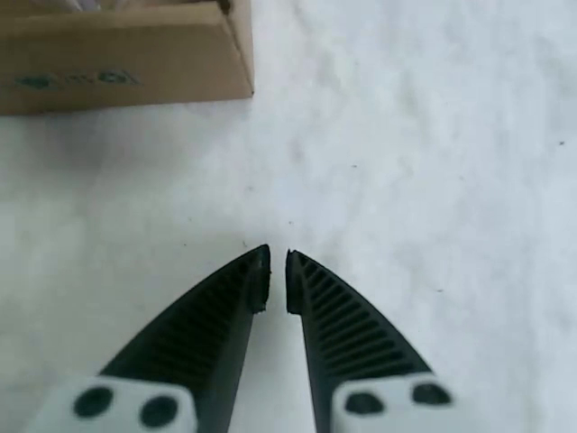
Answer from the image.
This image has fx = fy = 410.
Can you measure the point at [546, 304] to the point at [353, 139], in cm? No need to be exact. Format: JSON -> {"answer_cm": 9}
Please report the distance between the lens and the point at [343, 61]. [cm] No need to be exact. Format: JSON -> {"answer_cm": 16}
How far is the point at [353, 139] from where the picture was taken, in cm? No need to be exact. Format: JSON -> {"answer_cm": 16}
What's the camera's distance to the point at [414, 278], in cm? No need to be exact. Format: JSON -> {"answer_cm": 15}
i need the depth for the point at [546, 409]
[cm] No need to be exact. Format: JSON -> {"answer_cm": 14}
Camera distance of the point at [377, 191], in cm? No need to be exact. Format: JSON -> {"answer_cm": 15}
